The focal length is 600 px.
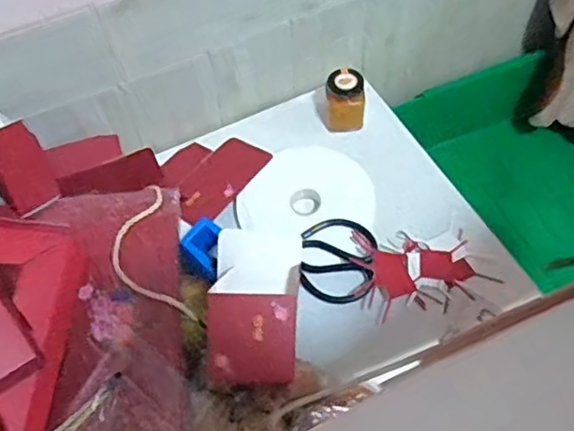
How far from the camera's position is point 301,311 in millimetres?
708

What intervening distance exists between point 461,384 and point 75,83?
0.540 metres

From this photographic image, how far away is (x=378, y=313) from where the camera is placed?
2.292 feet

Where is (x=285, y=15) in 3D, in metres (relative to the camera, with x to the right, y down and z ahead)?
(-0.002, -0.254, 0.759)

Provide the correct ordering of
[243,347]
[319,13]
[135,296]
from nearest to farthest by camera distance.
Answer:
[243,347] < [135,296] < [319,13]

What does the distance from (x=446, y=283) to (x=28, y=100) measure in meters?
0.532

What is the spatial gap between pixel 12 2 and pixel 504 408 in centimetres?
62.7

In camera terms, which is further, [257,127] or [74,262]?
[257,127]

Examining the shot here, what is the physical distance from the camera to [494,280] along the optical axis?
27.85 inches

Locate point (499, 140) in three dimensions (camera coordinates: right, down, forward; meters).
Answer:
(0.386, -0.137, 1.087)

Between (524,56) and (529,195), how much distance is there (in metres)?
0.243

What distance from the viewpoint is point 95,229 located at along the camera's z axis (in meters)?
0.656

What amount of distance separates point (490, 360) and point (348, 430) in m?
0.154

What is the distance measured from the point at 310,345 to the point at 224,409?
0.142 metres

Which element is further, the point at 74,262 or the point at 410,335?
the point at 410,335

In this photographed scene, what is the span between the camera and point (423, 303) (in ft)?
2.292

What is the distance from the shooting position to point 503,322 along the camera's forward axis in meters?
0.583

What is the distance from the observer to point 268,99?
2.803ft

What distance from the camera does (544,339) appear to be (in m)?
0.569

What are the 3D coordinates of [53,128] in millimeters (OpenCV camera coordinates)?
(-287, -107, 739)

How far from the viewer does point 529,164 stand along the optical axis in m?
1.096

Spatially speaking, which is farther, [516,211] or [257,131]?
[516,211]

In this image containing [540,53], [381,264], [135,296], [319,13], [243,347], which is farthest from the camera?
[540,53]
